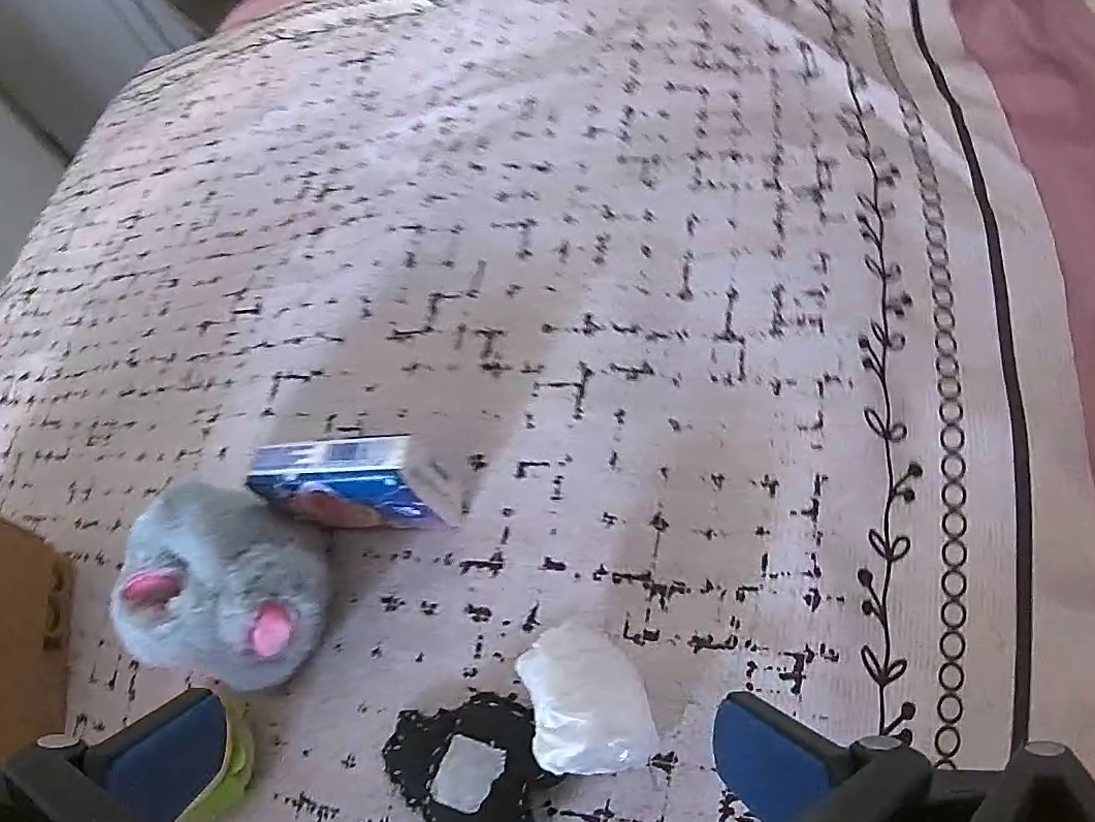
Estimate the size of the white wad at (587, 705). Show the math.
Physical size ≈ 4.9 cm
Edge pixels: (569, 621), (602, 774)
Size in pixels = √((602 − 569)² + (774 − 621)²) = 157 px
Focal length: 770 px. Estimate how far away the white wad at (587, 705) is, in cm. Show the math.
Distance = focal length × physical size / size in pixels = 770 × 4.9 / 157 = 24.0 cm
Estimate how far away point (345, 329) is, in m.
0.376
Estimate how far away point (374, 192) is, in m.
0.422
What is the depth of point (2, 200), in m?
1.408
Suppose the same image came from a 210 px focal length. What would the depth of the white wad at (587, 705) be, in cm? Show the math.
Distance = focal length × physical size / size in pixels = 210 × 4.9 / 157 = 6.6 cm
